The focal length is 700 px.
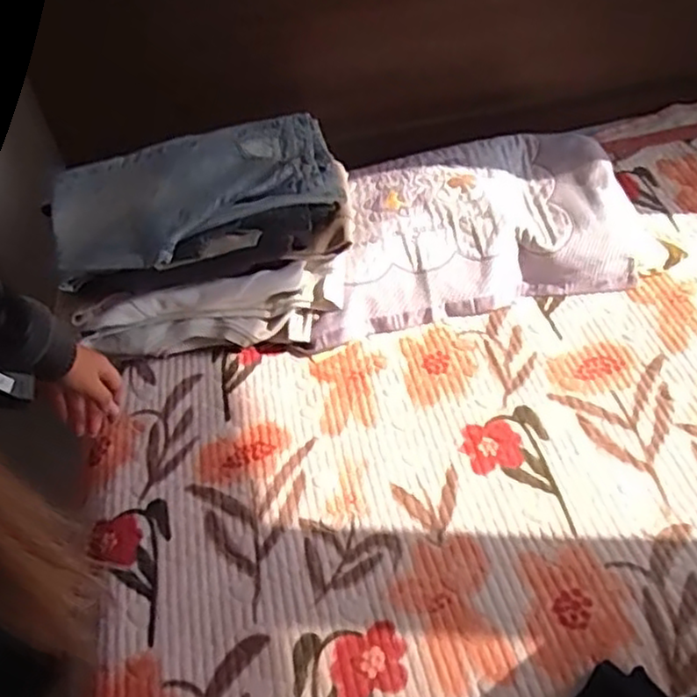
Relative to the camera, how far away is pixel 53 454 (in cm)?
105.6

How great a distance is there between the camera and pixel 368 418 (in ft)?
3.591

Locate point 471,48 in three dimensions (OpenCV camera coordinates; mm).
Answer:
(222, -539, 1265)

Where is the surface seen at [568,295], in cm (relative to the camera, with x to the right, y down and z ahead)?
(38.7, -9.3, 123.7)

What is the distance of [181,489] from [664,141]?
3.937 feet

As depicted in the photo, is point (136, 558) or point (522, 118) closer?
point (136, 558)

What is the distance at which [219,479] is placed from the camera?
1043 mm

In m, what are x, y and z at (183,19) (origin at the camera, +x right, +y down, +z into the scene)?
(-0.285, -0.569, 1.218)

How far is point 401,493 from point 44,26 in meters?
0.987

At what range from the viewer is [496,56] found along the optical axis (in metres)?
1.283

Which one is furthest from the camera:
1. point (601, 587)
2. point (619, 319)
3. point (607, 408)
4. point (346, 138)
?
point (346, 138)

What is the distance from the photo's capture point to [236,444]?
3.562 feet

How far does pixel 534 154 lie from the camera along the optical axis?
1.308m

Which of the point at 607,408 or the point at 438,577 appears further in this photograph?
the point at 607,408

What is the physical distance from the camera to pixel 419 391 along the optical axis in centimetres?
111.7

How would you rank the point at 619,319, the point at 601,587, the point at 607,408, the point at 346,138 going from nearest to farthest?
the point at 601,587, the point at 607,408, the point at 619,319, the point at 346,138

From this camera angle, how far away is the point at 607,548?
3.009 ft

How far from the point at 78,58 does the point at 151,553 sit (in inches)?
33.88

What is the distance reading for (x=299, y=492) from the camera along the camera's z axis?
39.88 inches

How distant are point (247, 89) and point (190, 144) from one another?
167 mm

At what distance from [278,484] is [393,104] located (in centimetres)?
76.4

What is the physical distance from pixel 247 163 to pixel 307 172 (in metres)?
0.122

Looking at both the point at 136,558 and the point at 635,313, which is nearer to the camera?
the point at 136,558
